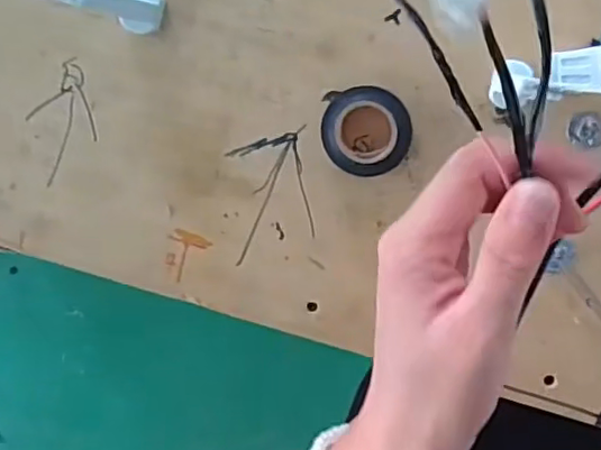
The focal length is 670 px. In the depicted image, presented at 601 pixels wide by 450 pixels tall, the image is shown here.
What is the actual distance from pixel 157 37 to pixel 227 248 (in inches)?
5.49

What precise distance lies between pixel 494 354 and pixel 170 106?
28.1cm

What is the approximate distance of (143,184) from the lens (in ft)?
1.463

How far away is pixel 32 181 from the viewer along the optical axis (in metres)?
0.461

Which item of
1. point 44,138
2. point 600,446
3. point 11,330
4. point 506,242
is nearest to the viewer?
point 506,242

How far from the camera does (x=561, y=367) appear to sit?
0.428 metres

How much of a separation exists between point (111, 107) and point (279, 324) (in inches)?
6.93

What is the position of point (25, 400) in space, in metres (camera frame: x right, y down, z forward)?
(-0.513, 0.327, 1.376)

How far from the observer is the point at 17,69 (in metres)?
0.441

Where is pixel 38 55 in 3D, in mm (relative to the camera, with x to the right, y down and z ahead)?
(-161, -107, 435)

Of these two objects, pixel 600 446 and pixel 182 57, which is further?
pixel 600 446

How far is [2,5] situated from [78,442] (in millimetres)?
1139

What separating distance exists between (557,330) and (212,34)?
0.944 ft

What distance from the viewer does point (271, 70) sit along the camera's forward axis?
0.415 m

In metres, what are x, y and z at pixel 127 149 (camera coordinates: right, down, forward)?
(-0.109, -0.049, 0.443)

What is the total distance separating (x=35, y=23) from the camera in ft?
1.414

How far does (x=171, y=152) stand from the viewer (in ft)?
1.436

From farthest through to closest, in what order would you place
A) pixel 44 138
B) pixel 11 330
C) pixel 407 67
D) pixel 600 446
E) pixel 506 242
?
pixel 11 330
pixel 600 446
pixel 44 138
pixel 407 67
pixel 506 242

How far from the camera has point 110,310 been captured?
1.333 m

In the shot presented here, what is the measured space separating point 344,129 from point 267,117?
4.8 cm

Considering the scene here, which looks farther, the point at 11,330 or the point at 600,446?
the point at 11,330

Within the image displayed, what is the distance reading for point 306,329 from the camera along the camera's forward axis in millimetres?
448
